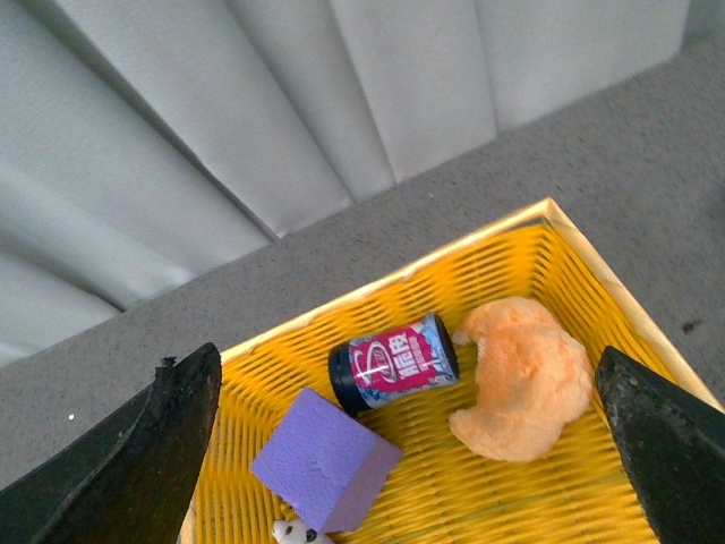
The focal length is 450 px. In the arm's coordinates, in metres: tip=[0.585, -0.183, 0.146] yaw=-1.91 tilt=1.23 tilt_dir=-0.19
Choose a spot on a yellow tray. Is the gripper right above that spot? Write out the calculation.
Yellow tray: at (510, 266)
Going straight down, the gripper lands at: (515, 531)
Gap right in the image ~ 0.031 m
Gap up in the image ~ 0.149 m
Image right, in the arm's axes = (cos(yaw), sin(yaw)) = (cos(-1.91), sin(-1.91)) = (-0.333, -0.943)
Image up, in the arm's axes = (-sin(yaw), cos(yaw)) = (0.943, -0.333)
Move = gap right * image right + gap up * image up = 0.031 * (-0.333, -0.943) + 0.149 * (0.943, -0.333) = (0.130, -0.079) m
Goal = tip + move = (0.585, -0.183) + (0.130, -0.079) = (0.715, -0.262) m
Length of the move = sqrt(0.130**2 + (-0.079)**2) = 0.152 m
Lined up (within 0.02 m)? 0.152 >= 0.02, so no
